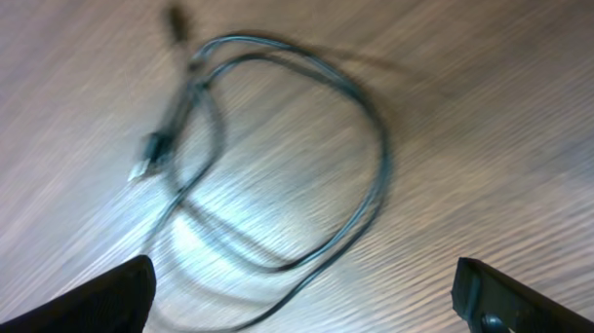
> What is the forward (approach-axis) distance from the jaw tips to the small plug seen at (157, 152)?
About 4.2 inches, forward only.
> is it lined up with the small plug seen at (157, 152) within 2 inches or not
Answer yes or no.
No.
